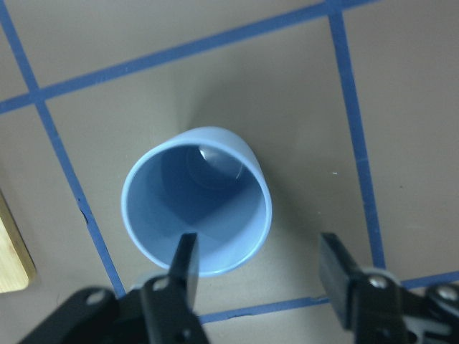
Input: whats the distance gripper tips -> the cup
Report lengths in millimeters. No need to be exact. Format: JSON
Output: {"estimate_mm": 130}
